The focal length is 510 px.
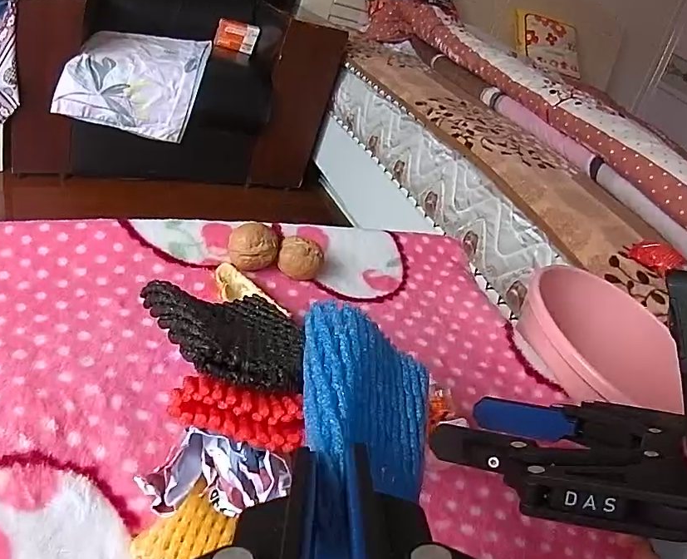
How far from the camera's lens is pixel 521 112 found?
1.179m

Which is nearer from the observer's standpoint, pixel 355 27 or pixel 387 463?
pixel 387 463

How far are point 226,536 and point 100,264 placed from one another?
21.7 centimetres

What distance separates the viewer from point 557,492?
0.171 metres

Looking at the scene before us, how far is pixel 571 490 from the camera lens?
0.168 m

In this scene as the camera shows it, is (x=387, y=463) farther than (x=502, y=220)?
No

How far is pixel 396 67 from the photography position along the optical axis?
1349 millimetres

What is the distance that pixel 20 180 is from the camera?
1264mm

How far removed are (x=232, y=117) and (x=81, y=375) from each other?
1.221 m

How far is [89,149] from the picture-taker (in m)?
1.273

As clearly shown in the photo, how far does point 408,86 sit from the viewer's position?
1.204 meters

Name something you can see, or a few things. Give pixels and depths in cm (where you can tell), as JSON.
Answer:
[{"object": "blue foam net", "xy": [364, 396]}, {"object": "bed", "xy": [585, 160], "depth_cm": 100.1}]

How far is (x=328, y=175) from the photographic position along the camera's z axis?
153.3cm

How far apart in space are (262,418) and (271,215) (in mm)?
1325

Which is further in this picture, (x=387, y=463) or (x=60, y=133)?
(x=60, y=133)

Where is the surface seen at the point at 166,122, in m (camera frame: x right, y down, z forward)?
(-0.465, -0.425, 1.265)

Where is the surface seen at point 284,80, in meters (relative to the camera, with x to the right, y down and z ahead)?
(-0.163, -0.565, 1.368)

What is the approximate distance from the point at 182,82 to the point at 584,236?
1.042 meters
